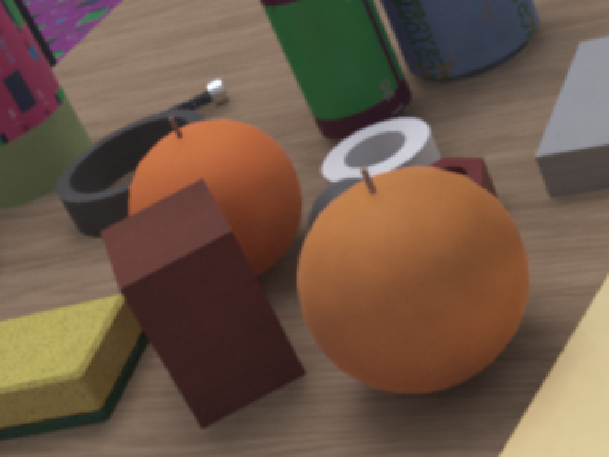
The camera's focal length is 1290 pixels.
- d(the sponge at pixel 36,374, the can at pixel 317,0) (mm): 229
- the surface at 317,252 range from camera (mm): 450
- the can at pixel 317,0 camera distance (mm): 638
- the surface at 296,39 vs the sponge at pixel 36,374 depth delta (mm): 102
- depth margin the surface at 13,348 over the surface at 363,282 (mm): 148
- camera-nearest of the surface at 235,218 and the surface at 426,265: surface at 426,265
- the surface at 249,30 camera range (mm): 902
